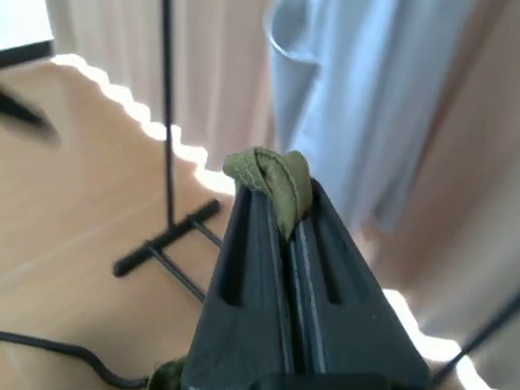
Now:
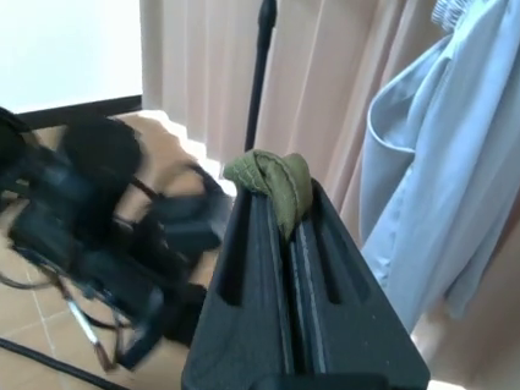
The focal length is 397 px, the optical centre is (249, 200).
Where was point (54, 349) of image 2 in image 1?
out of view
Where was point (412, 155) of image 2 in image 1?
[317, 66]
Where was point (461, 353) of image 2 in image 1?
[396, 265]
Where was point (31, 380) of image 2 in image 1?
out of view
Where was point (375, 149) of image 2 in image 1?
[280, 63]
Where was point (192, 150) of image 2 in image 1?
[116, 96]
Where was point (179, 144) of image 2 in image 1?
[100, 90]
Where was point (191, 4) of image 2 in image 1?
out of view
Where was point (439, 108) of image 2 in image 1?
[339, 10]
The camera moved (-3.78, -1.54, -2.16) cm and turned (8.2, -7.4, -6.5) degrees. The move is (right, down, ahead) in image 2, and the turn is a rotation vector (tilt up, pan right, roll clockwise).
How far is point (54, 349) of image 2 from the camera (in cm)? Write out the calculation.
In image 1: out of view, so can't triangulate
Estimated depth ≈ 98.5 cm
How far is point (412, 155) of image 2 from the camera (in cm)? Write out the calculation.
In image 1: (317, 66)
Lens distortion: small
Corrected for the turn = (317, 66) rotated by (-8.2, 7.4, 6.5) degrees = (379, 135)
Shift in x = 379 − 412 = -33 px
Pixels from centre = 379 − 249 = 130 px
Depth = (focal length × move right − pixels from centre × move ahead) ÷ shift = (397 × (-3.78) − 130 × (-2.16)) ÷ (-33) = (-1500.66 − (-280.8)) ÷ (-33) = -1219.86 ÷ (-33) = 37.0 cm
